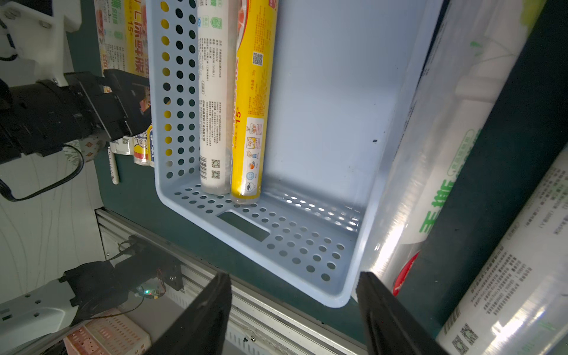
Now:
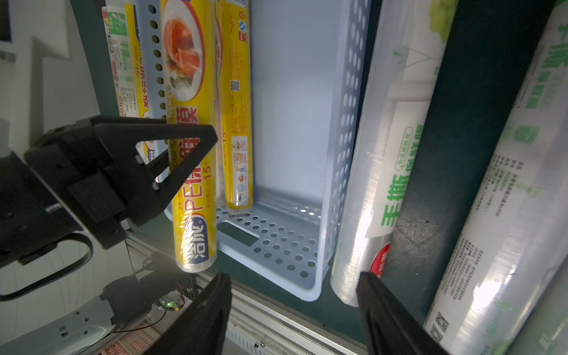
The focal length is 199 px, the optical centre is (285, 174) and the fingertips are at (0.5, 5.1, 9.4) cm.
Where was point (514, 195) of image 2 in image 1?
out of view
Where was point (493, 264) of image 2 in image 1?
[542, 283]
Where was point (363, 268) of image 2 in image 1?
[390, 275]
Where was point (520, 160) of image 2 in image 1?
out of view
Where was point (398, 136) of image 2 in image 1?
[458, 138]
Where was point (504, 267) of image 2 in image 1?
[557, 288]
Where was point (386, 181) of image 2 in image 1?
[434, 185]
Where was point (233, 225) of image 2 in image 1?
[239, 216]
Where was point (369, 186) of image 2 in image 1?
[412, 189]
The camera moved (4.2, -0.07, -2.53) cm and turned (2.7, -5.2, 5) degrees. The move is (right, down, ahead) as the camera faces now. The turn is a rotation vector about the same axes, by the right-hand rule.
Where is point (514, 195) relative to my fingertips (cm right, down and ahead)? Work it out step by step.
Same point in image 1: out of view, so can't triangulate
Estimated depth ≈ 12.5 cm
Right of the camera = (x − centre x) × depth / focal length = (514 − 285) × 12.5 / 199 = 14.4 cm
Down from the camera = (y − centre y) × depth / focal length = (195 − 174) × 12.5 / 199 = 1.3 cm
From the fingertips = (right, down, depth) − fingertips = (14.4, 1.3, 12.5) − (0.5, 5.1, 9.4) = (13.9, -3.8, 3.1) cm
Between the fingers? no
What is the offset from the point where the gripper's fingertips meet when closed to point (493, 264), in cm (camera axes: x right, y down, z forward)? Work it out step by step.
Same point in image 1: (542, 283)
Lens distortion: small
Without the rotation = (542, 283) rotated by (-2.7, 5.2, -5) degrees = (616, 284)
Parallax in x = 616 − 493 = 123 px
Pixels from centre = 616 − 285 = 331 px
Depth = (focal length × move right − pixels from centre × move ahead) / parallax = (199 × 4.2 − 331 × (-2.53)) / 123 = (835.8 − (-837.43)) / 123 = 1673.23 / 123 = 13.6 cm
Right of the camera ≈ 14.2 cm
Down from the camera ≈ 5.7 cm
From the fingertips = (right, down, depth) − fingertips = (14.2, 5.7, 13.6) − (0.5, 5.1, 9.4) = (13.7, 0.6, 4.2) cm
Between the fingers? no
